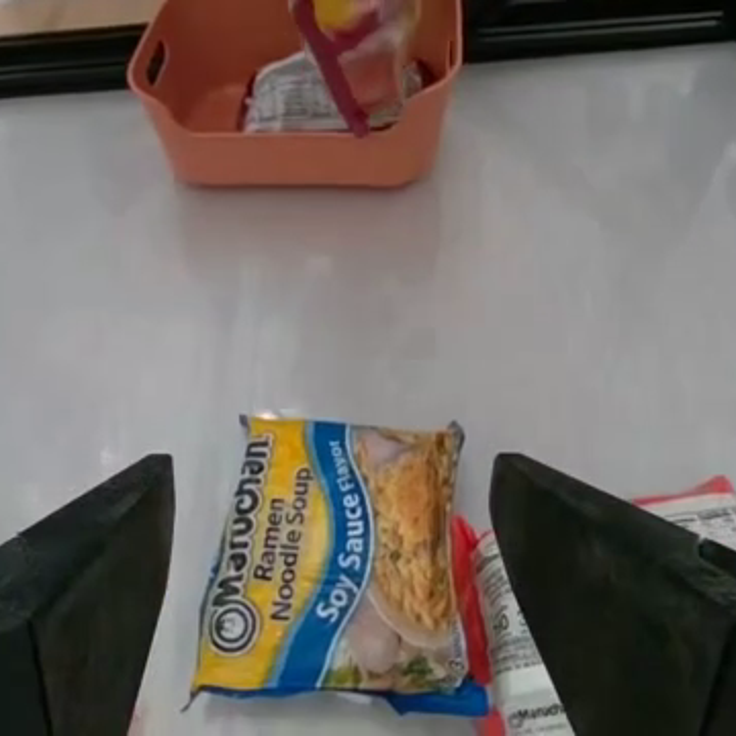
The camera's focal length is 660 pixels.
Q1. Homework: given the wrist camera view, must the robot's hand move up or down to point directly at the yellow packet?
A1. down

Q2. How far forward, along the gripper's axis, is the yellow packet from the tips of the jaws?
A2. 13.7 cm

